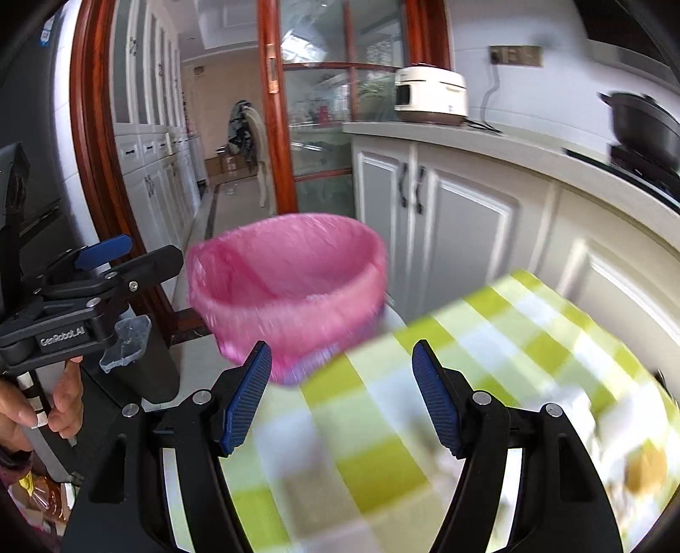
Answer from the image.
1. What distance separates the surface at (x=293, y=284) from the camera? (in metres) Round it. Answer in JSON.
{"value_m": 0.44}
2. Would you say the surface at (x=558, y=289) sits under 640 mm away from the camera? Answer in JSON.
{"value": true}
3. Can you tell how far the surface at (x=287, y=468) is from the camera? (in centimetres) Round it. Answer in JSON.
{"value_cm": 17}
